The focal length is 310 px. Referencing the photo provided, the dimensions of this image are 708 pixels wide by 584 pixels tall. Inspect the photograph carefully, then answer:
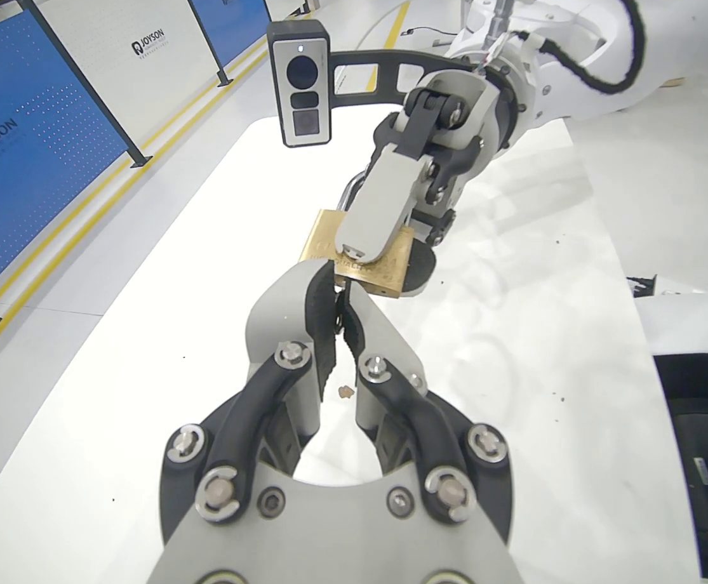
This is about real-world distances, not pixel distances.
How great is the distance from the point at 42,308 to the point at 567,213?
7.121 feet

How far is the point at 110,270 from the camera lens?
1.53m

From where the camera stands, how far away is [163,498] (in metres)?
0.06

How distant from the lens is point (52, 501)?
251 millimetres

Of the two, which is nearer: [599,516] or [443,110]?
[443,110]

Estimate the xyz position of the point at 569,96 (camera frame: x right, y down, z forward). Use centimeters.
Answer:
(17.0, -15.3, 23.0)

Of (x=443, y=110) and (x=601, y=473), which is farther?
(x=601, y=473)

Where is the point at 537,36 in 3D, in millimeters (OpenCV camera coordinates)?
(109, -152, 170)

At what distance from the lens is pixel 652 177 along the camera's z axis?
1.28 metres

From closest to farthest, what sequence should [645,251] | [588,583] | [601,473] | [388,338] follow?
[388,338] → [588,583] → [601,473] → [645,251]

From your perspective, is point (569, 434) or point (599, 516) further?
point (569, 434)

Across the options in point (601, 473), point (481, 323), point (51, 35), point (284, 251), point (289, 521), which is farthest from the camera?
point (51, 35)

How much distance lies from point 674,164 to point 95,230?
3.13 metres

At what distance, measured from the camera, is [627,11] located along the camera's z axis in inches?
4.61

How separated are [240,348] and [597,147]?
6.298 ft

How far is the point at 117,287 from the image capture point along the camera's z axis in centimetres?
144.3

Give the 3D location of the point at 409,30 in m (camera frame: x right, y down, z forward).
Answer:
(0.539, -2.536, 2.823)

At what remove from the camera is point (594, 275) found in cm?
28.7

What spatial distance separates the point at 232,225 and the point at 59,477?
0.35 m

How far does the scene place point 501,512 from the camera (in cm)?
6.2

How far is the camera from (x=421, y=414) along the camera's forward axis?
77mm

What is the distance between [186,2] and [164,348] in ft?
11.63

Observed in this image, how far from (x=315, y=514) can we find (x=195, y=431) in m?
0.04
